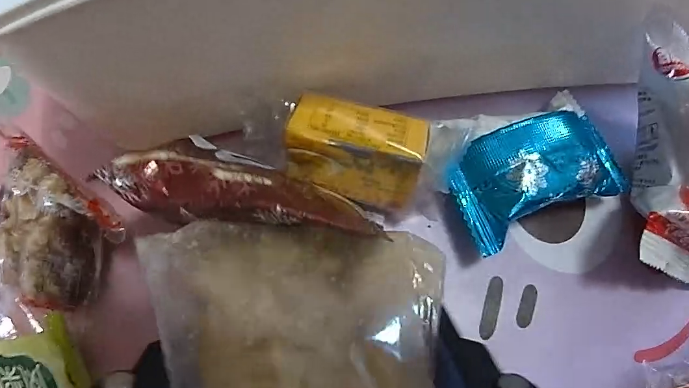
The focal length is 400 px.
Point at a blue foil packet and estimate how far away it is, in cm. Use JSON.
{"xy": [549, 158], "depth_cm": 11.8}
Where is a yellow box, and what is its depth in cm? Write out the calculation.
Pixel: (362, 152)
Opposite edges: (285, 130), (420, 169)
Size in pixels = sqrt((420 - 285)^2 + (169 - 130)^2) = 141 px
Real size: about 3.9 cm
Distance from the camera = focal length * real size / size in pixels = 400 * 3.9 / 141 = 11.1 cm
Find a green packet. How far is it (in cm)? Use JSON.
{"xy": [33, 366], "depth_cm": 9.8}
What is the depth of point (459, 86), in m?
0.134
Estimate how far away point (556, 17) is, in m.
0.095
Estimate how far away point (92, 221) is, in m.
0.106
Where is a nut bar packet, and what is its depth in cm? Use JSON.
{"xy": [184, 181], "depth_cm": 9.4}
